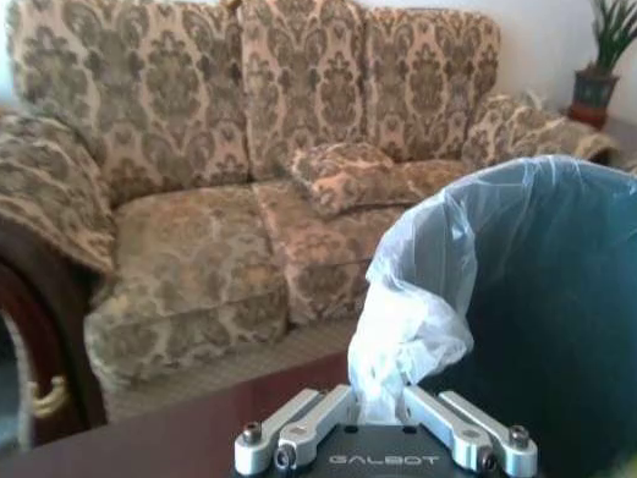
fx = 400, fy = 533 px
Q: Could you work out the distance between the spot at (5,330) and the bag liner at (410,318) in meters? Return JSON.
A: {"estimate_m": 1.23}
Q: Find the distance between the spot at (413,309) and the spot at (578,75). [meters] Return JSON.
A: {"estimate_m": 2.86}
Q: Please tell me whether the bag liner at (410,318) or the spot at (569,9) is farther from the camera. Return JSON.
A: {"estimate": "spot at (569,9)"}
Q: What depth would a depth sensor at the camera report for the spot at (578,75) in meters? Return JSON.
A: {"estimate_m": 2.40}
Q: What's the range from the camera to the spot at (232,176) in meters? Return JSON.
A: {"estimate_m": 1.66}
